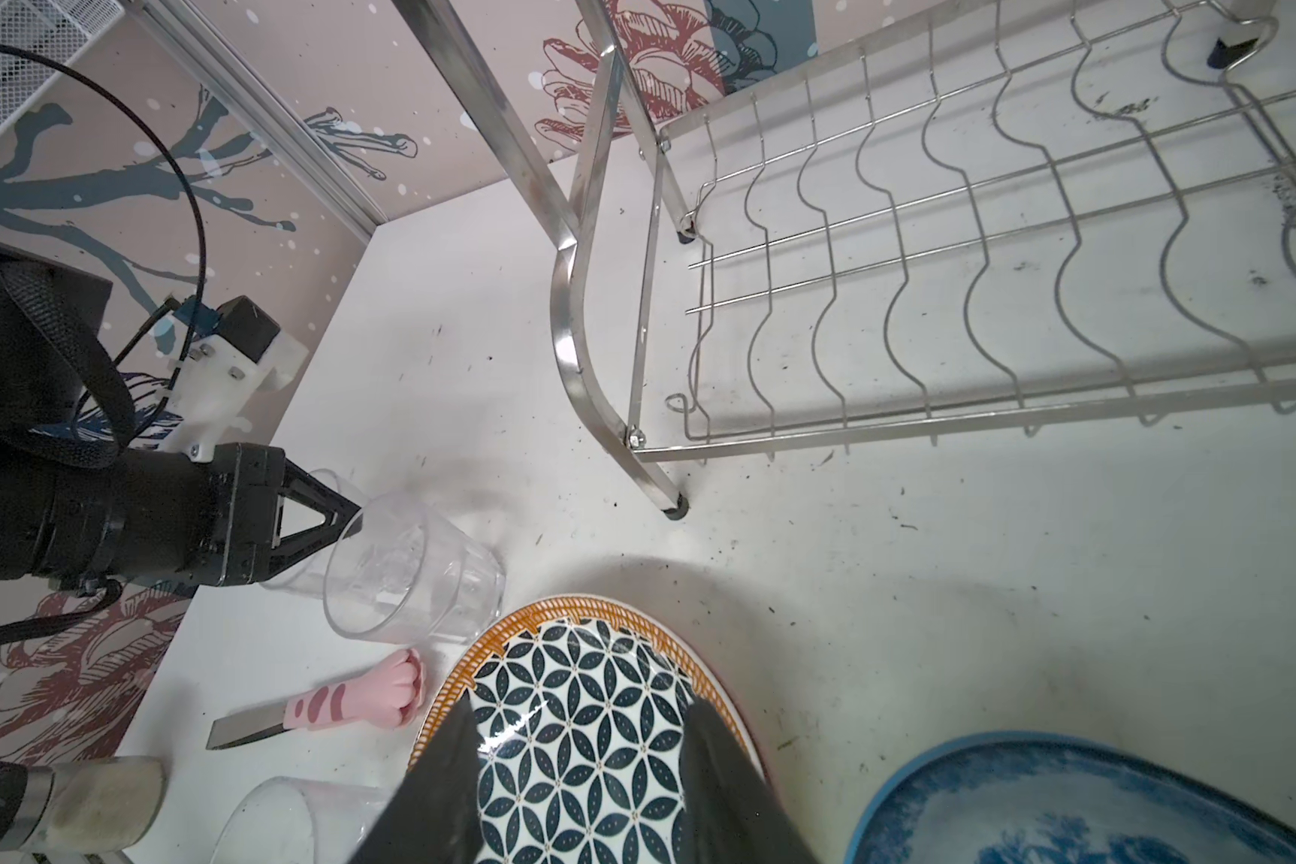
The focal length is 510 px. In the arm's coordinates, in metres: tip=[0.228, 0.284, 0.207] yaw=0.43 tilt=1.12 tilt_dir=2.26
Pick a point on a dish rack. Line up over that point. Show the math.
Dish rack: at (986, 221)
Where the gripper would land: (772, 765)
Error right in the image ≈ 0.180 m
Error up in the image ≈ 0.255 m
Image right, in the arm's axes = (cos(yaw), sin(yaw)) = (cos(0.43), sin(0.43)) = (0.909, 0.417)
Image up, in the arm's axes = (-sin(yaw), cos(yaw)) = (-0.417, 0.909)
Move = error right * image right + error up * image up = 0.180 * (0.909, 0.417) + 0.255 * (-0.417, 0.909) = (0.057, 0.307) m
Target = tip + move = (0.228, 0.284) + (0.057, 0.307) = (0.285, 0.591) m
Length of the move = sqrt(0.057^2 + 0.307^2) = 0.312 m
Lined up to begin with (within 0.02 m)? 0.312 >= 0.02, so no
